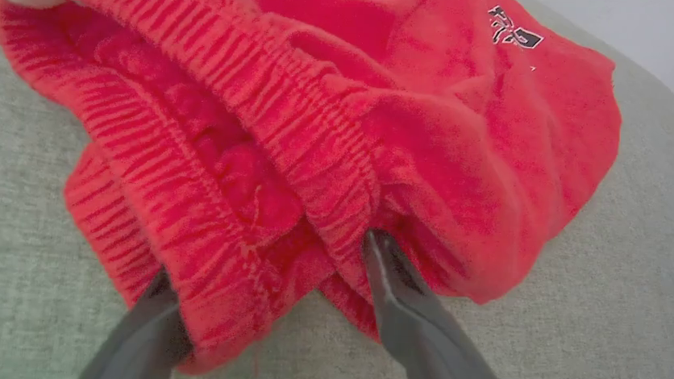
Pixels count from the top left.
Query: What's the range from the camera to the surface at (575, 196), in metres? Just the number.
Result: 0.185
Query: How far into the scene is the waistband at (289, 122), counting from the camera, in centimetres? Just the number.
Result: 8.3
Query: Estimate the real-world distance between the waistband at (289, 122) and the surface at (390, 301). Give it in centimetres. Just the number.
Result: 4.2
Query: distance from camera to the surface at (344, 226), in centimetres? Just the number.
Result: 9.3
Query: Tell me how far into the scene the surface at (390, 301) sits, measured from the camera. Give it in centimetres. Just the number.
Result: 8.0
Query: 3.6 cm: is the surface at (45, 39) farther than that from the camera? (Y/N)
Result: Y
